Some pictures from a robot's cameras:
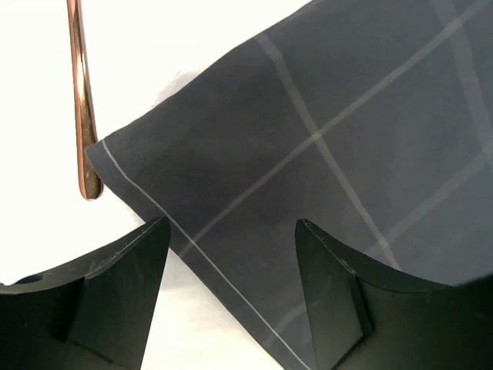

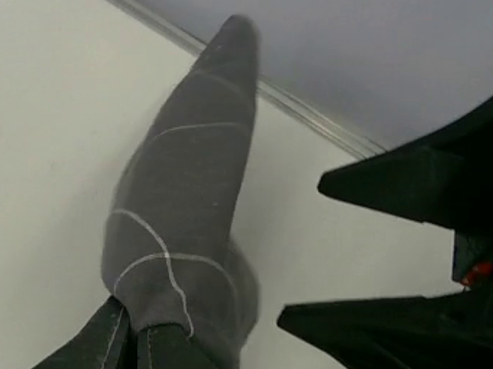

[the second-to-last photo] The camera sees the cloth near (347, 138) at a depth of 171 mm.
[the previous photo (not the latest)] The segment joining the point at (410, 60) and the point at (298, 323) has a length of 174 mm.
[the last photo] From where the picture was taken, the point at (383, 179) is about 314 mm away.
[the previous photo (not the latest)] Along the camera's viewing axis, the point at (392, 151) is 178 mm out.
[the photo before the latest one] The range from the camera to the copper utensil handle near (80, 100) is 144 mm.
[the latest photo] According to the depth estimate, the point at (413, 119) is 722 mm from the camera.
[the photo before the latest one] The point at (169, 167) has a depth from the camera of 155 mm.
